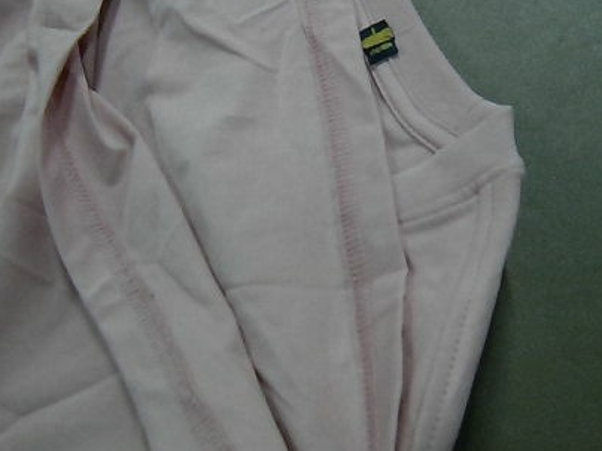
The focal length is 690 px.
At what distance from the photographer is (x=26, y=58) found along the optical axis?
29.1cm

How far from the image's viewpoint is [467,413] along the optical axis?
21.0 centimetres

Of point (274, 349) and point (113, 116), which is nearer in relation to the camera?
point (274, 349)

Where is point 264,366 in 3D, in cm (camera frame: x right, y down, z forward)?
(-1.1, 4.2, 20.8)

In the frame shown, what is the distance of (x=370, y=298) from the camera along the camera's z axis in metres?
0.210

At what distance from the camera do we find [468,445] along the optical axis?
0.208m

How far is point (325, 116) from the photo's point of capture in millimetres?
236

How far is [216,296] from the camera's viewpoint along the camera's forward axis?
0.221m

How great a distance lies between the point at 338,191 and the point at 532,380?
0.084 meters

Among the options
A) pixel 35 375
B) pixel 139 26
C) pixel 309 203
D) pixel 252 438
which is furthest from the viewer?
pixel 139 26

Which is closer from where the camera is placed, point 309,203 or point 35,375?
point 309,203

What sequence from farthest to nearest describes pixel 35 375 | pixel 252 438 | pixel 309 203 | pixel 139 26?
pixel 139 26 → pixel 35 375 → pixel 309 203 → pixel 252 438

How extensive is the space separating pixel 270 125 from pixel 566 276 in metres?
0.110

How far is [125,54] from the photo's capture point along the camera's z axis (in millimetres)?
277

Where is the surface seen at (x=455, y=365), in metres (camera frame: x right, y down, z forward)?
(0.044, 0.040, 0.197)

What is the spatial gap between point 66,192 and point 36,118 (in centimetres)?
3.8

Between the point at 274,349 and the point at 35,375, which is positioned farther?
the point at 35,375

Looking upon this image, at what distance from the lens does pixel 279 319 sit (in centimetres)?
21.1

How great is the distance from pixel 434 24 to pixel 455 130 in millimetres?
48

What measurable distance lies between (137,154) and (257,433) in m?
0.111

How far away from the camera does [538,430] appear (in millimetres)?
204

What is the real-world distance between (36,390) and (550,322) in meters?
0.175

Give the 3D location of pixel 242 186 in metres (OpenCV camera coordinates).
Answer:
(-0.020, -0.013, 0.231)
